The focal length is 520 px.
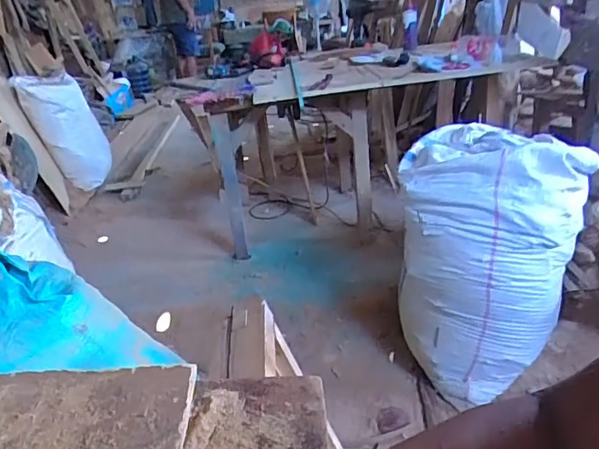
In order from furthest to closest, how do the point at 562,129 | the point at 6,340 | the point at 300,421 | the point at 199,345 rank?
the point at 562,129 > the point at 199,345 > the point at 6,340 > the point at 300,421

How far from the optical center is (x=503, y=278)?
53.30 inches

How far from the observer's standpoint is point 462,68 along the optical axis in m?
1.843

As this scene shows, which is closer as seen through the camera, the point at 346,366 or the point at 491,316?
the point at 491,316

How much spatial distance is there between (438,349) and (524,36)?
1390 millimetres

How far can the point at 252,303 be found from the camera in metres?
1.090

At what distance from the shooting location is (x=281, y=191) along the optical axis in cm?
264.4

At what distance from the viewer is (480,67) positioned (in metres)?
1.881

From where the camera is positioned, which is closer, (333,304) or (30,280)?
(30,280)

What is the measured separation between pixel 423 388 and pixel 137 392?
1219 mm

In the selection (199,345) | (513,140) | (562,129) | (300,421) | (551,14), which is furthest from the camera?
(562,129)

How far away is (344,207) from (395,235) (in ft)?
1.265

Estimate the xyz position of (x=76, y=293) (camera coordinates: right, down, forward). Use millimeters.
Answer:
(-533, 164, 1212)

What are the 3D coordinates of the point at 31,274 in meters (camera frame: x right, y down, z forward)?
(-0.656, 0.122, 1.241)

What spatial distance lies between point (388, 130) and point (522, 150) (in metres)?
1.445

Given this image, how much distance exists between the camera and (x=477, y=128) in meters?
1.489

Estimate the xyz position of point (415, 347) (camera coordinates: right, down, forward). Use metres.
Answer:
(0.343, 0.366, 1.554)

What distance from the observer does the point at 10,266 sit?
1198mm

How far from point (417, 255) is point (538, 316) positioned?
14.14 inches

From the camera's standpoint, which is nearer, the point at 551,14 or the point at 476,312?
the point at 476,312

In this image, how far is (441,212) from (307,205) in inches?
51.83

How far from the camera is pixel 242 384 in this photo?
515 millimetres

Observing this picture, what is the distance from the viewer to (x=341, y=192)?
267.0 cm
